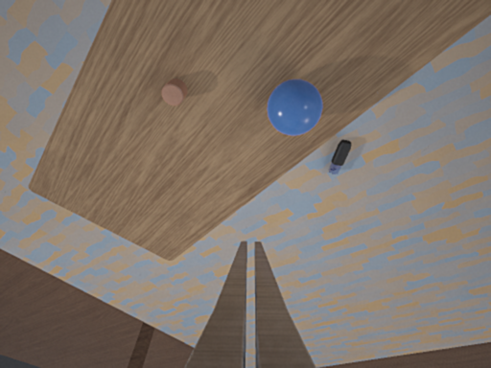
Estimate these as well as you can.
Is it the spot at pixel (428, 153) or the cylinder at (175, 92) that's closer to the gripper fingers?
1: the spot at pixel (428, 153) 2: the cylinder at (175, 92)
2
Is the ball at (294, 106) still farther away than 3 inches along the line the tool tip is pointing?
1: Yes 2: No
1
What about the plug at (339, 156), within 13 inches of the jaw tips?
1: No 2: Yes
2
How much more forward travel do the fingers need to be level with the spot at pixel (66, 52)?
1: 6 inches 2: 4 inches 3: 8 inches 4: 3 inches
3
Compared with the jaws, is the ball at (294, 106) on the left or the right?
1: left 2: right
2
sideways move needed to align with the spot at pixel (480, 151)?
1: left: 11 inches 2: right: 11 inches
2
